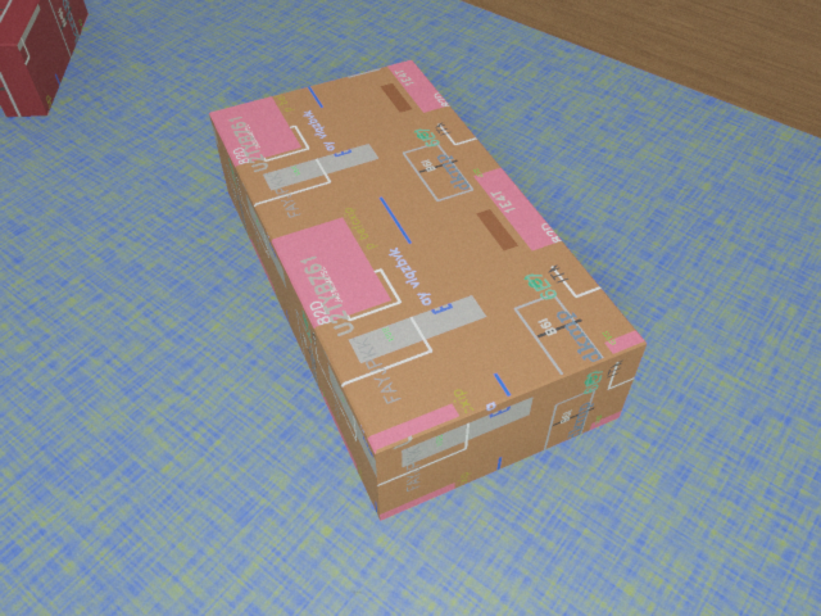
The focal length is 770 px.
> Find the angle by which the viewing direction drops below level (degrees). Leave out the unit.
50
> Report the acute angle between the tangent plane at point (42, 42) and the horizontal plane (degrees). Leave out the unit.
90
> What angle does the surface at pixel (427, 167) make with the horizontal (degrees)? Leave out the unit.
0
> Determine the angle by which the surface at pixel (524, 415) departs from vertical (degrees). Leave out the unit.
0
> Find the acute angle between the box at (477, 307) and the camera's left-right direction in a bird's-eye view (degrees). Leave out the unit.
65
